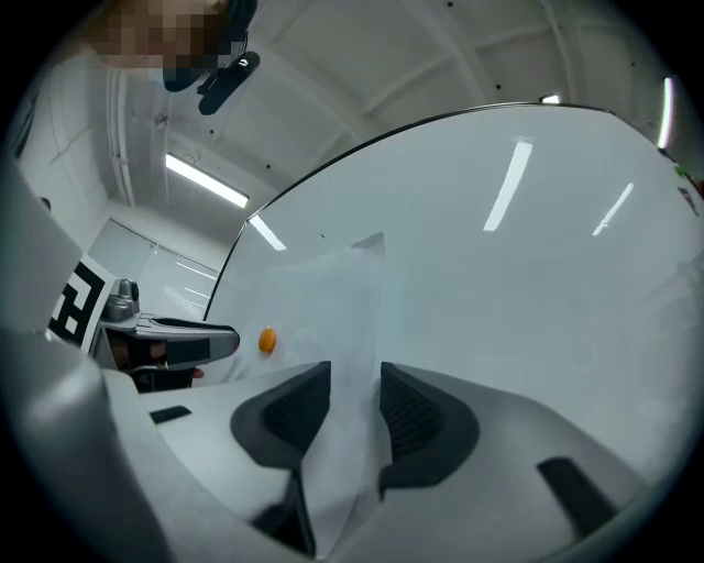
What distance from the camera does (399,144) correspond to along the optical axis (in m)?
0.24

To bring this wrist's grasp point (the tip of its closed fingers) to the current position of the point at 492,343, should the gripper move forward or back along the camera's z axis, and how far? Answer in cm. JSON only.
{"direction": "back", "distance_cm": 2.9}

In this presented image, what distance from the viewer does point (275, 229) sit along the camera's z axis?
1.068 feet

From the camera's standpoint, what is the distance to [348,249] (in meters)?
0.18

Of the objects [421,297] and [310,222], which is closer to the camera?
[421,297]

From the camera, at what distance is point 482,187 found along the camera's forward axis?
123 millimetres

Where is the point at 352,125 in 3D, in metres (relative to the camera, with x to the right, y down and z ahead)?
(-0.008, -2.071, 1.746)

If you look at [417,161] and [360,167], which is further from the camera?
[360,167]

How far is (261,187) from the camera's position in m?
2.36

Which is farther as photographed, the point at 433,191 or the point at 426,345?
the point at 433,191

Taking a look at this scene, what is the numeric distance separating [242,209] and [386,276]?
3.55m

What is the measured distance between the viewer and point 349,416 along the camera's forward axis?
10.0 centimetres

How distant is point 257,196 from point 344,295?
10.602ft

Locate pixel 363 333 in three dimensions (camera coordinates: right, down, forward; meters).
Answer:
(0.008, 0.041, 0.125)

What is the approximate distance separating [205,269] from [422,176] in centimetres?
364.8

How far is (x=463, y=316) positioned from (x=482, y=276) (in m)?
0.03

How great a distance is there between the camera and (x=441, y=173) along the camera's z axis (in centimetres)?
15.7

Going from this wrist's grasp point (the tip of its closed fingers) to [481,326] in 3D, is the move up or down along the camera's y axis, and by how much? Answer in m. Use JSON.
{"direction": "up", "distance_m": 0.025}

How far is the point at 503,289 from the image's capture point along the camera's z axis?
8.6 centimetres

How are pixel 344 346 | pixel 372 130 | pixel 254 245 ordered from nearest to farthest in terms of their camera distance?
pixel 344 346, pixel 254 245, pixel 372 130

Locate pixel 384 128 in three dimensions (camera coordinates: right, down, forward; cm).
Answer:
(42.5, -207.2, 176.6)

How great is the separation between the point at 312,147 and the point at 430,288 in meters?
2.79

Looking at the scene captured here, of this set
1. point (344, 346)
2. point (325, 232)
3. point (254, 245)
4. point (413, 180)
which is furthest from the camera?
point (254, 245)

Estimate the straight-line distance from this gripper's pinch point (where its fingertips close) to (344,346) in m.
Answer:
0.02

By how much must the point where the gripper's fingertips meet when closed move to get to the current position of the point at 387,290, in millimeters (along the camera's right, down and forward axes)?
(35, -45, 24)

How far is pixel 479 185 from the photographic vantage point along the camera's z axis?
0.411 ft

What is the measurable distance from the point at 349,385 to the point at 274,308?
14.0 cm
